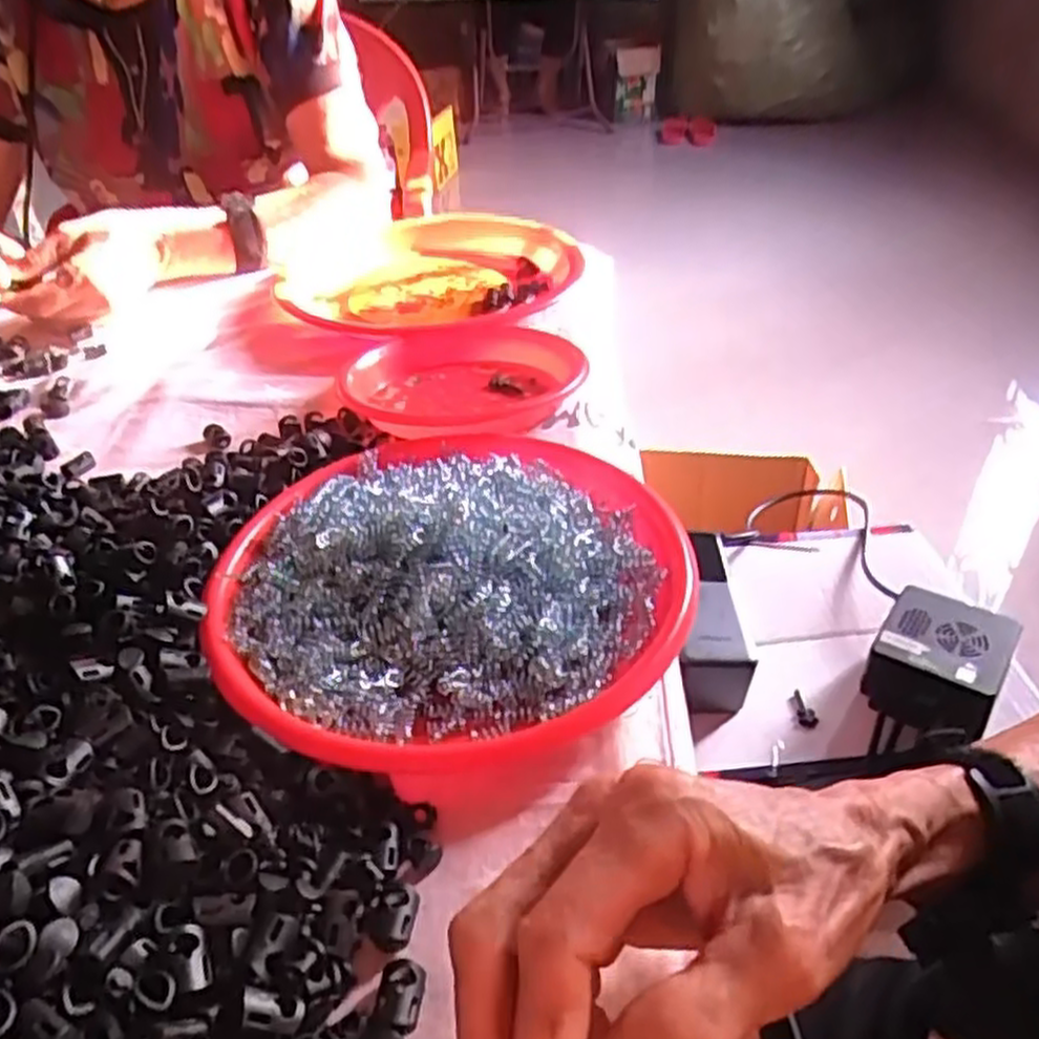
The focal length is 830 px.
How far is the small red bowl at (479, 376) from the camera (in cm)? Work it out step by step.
Endpoints: (339, 389), (586, 376)
True size ≈ 16.8 cm
Size in the image = √((586 - 339)² + (389 - 376)²) = 247 px
Depth = focal length · true size / size in the image = 830 · 16.8 / 247 = 56.5 cm
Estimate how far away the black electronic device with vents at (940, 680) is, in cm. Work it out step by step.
Endpoints: (925, 589), (870, 753)
True size ≈ 11.3 cm
Size in the image = √((925 - 870)² + (753 - 589)²) = 173 px
Depth = focal length · true size / size in the image = 830 · 11.3 / 173 = 54.2 cm
